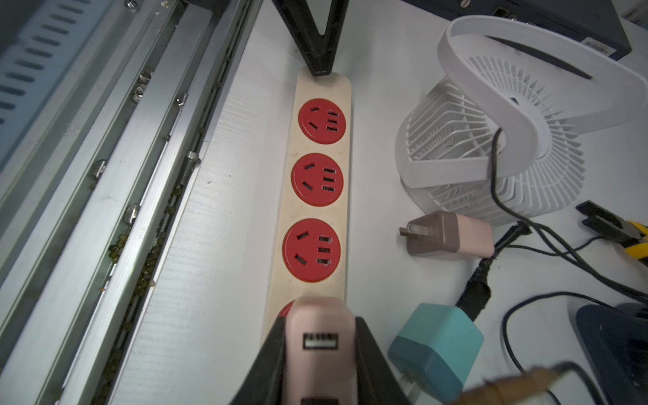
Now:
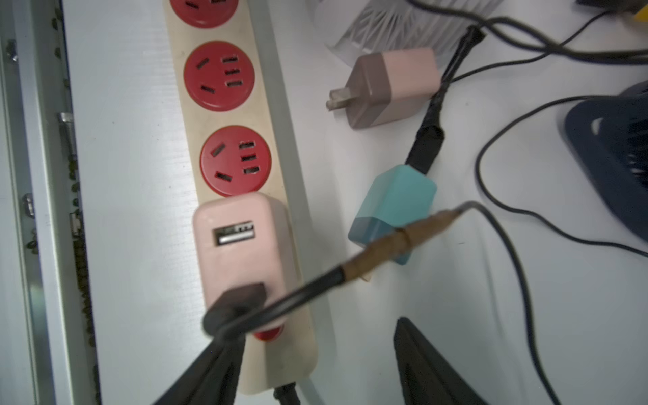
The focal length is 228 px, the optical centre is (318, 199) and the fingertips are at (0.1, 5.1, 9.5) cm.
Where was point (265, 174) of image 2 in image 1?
[332, 269]
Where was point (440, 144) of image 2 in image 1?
[486, 300]
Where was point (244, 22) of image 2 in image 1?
[345, 147]
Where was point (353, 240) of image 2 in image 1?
[394, 358]
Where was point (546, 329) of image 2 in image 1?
out of view
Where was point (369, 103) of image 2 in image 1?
[439, 246]
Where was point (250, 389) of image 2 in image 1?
out of view
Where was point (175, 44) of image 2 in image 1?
[292, 146]
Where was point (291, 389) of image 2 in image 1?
out of view
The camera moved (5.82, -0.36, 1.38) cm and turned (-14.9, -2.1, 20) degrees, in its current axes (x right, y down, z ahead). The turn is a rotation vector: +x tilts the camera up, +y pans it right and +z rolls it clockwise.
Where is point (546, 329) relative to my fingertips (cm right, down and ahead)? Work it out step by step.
Same point in image 1: out of view, so can't triangulate
Estimated depth ≈ 16.4 cm
Right of the camera ≈ 16.5 cm
Down from the camera ≈ 8.8 cm
From the fingertips = (right, down, depth) - fingertips = (16.5, 8.8, 16.4) - (0.1, 5.1, 9.5) = (16.4, 3.7, 6.9) cm
Between the fingers? no
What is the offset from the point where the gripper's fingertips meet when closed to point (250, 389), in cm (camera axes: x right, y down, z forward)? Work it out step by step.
Same point in image 1: out of view, so can't triangulate
Estimated depth ≈ 11.5 cm
Right of the camera ≈ -3.5 cm
Down from the camera ≈ 9.0 cm
From the fingertips = (right, down, depth) - fingertips = (-3.5, 9.0, 11.5) - (0.1, 5.1, 9.5) = (-3.6, 3.9, 2.0) cm
Between the fingers? no
